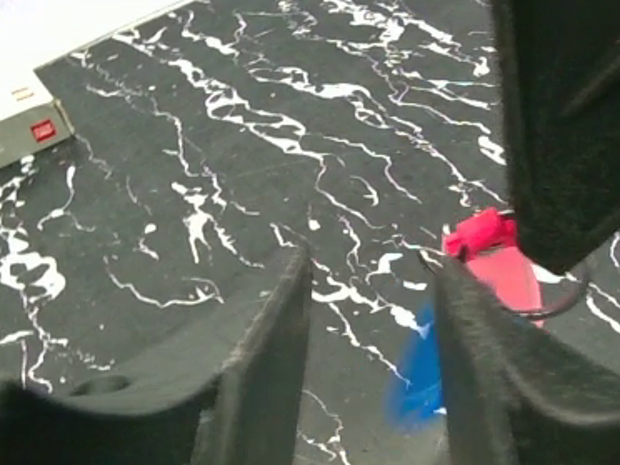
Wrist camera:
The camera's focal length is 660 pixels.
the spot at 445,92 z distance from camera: 43.2 centimeters
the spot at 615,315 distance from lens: 30.7 centimeters
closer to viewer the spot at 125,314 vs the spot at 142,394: The spot at 142,394
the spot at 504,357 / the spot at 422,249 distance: 26.0 centimeters
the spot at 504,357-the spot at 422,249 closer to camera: The spot at 504,357
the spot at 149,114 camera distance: 44.1 centimeters
